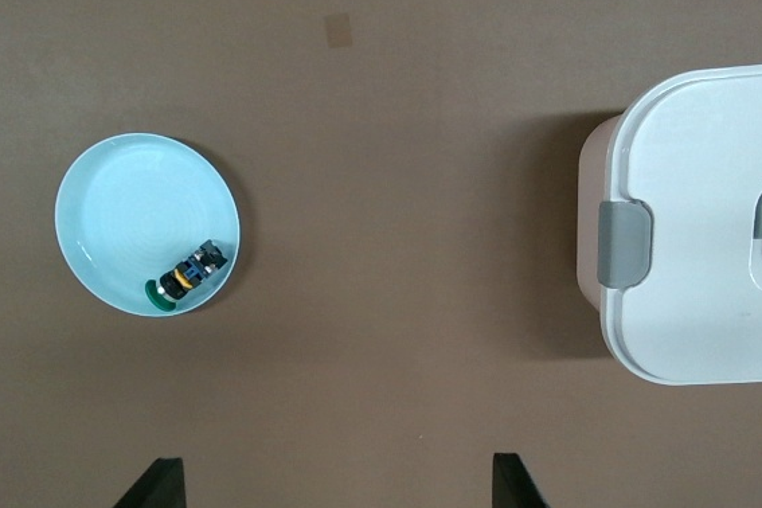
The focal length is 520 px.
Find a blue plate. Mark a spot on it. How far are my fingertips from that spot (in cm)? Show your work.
Where the fingertips would meet: at (342, 464), depth ≈ 16.4 cm
Blue plate: at (143, 200), depth ≈ 52.7 cm
Forward = object depth − fingertip depth = 52.7 − 16.4 = 36.3 cm
Right of the fingertips ≈ -22.5 cm
Down from the fingertips ≈ -13.0 cm
Straight-line distance = √(forward² + right² + down²) = √(36.3² + (-22.5)² + (-13.0)²) = 44.6 cm
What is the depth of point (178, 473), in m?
0.147
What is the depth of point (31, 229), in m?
0.537
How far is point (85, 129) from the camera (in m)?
0.514
